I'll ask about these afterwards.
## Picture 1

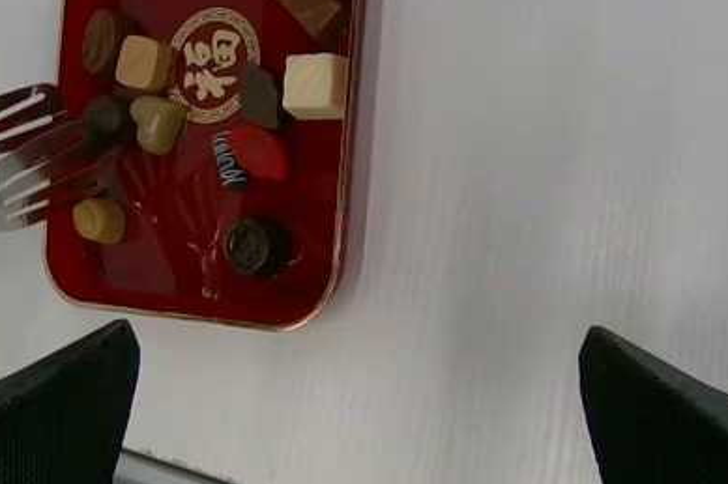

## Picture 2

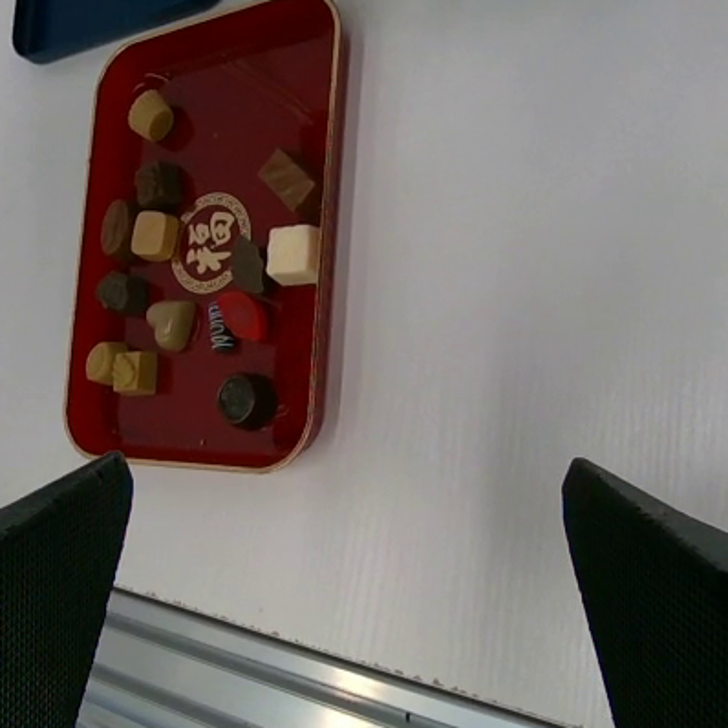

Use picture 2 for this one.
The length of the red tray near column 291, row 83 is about 24 cm.
